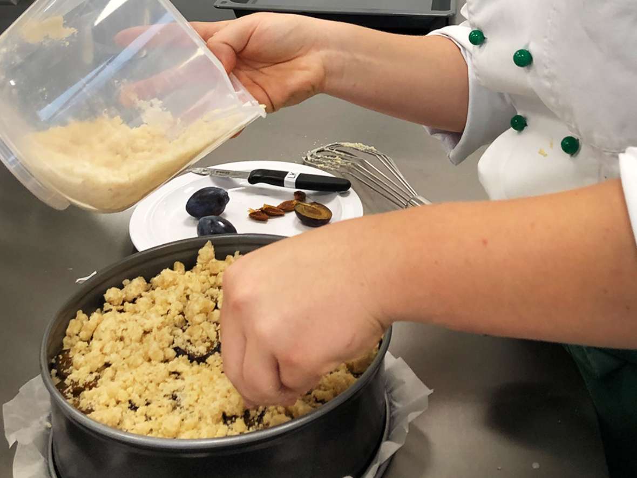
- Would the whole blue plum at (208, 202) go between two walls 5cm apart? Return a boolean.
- True
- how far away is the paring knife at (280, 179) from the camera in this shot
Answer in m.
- 1.055m.
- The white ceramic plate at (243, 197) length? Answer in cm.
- 24.7cm.
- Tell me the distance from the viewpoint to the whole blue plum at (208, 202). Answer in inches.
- 39.9in.
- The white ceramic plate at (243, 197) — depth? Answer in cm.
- 106.0cm.
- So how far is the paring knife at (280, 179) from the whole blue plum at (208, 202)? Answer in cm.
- 9.1cm.
